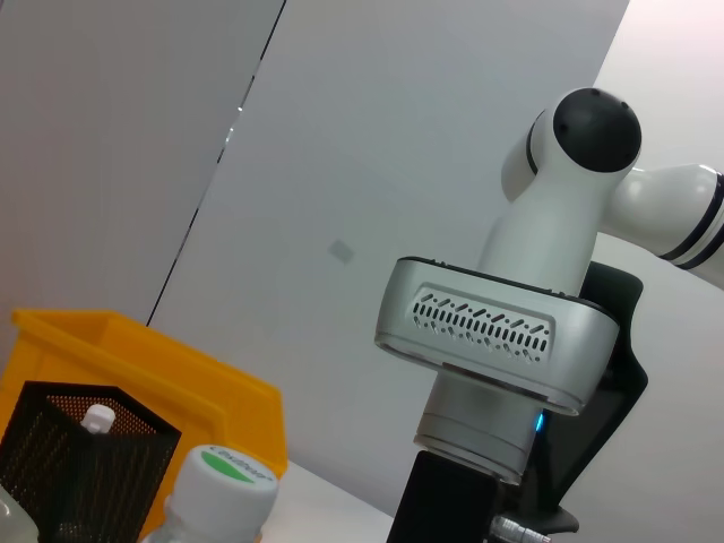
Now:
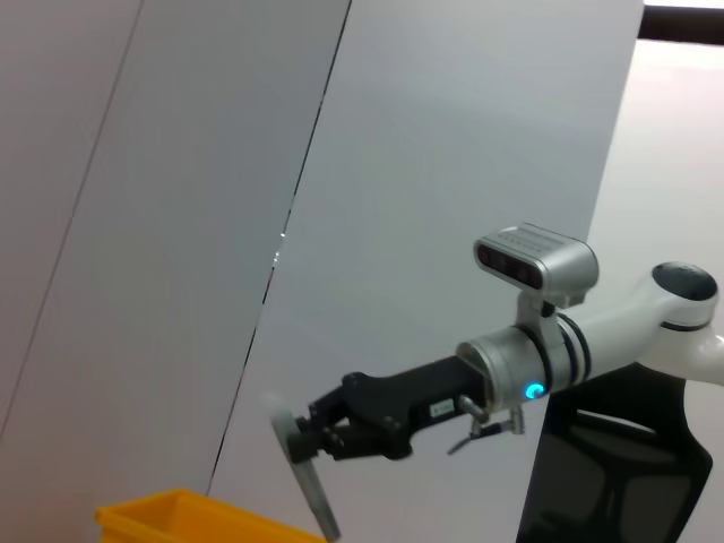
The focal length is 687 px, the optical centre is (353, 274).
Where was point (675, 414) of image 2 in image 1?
[624, 331]
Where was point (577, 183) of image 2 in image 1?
[580, 61]
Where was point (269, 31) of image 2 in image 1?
out of view
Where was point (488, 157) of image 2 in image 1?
[491, 18]
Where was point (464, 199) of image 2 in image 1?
[458, 61]
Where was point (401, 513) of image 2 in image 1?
[340, 374]
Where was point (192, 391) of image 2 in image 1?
[139, 221]
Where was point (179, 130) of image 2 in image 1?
out of view
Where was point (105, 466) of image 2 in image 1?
[34, 277]
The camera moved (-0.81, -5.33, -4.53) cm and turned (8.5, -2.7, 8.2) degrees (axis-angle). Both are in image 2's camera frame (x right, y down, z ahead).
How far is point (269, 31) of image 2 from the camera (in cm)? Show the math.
Same point in image 1: out of view, so can't triangulate
Estimated depth ≈ 82.4 cm
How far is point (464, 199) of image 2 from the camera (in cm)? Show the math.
Same point in image 1: (458, 61)
Lens distortion: small
Without the rotation = (458, 61) rotated by (-8.5, 2.7, -8.2) degrees = (463, 153)
Parallax in y = 153 - 199 = -46 px
Pixels from centre = 153 - 274 = -121 px
Depth = (focal length * move down - pixels from centre * move ahead) / parallax = (687 * (-5.33) - (-121) * (-4.53)) / (-46) = (-3661.71 - 548.13) / (-46) = -4209.84 / (-46) = 91.5 cm
